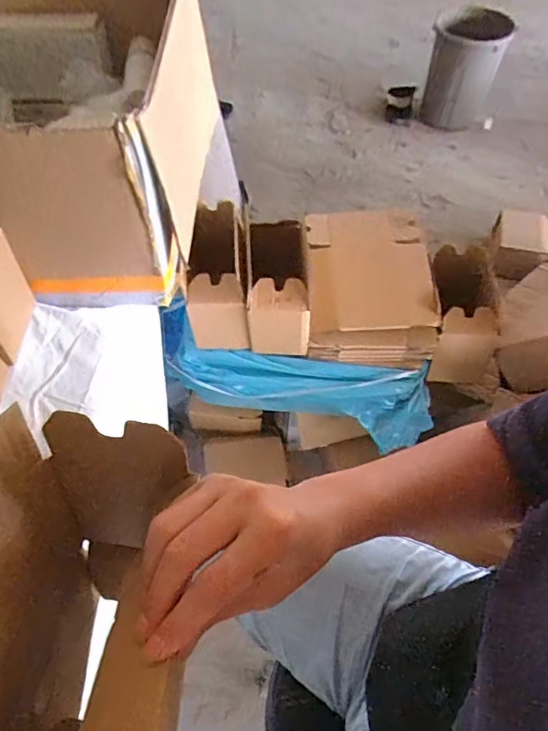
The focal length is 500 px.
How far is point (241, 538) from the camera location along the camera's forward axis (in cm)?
22.5

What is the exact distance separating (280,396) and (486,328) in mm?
356

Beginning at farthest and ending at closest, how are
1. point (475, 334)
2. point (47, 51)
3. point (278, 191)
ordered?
point (278, 191) > point (475, 334) > point (47, 51)

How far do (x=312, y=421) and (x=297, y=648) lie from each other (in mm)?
619

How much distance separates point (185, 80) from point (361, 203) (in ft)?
2.388

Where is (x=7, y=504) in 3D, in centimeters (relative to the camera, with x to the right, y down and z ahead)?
(-15.5, 8.2, 27.2)

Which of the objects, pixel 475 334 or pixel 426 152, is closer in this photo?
pixel 475 334

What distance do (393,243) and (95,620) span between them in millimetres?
775

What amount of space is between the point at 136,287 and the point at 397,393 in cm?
49.9

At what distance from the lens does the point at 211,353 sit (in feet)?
2.946

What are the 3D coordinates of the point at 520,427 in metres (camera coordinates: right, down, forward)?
(0.169, 0.048, 0.361)

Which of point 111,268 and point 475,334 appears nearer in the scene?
point 111,268

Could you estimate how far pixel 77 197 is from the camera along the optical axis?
51.2 centimetres

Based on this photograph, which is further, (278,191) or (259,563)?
(278,191)

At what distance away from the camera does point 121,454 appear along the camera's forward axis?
29.2 centimetres

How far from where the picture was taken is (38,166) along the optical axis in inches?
19.02

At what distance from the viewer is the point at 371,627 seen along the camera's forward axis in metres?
0.488

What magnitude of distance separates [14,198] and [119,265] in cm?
11.9

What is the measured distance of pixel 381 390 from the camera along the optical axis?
0.896 m

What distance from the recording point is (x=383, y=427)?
38.48 inches

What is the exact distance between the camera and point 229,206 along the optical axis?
2.768 feet

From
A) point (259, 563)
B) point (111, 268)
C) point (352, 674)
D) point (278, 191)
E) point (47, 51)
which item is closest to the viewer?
point (259, 563)

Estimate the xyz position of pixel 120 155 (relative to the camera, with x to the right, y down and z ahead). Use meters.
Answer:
(-0.137, -0.176, 0.476)
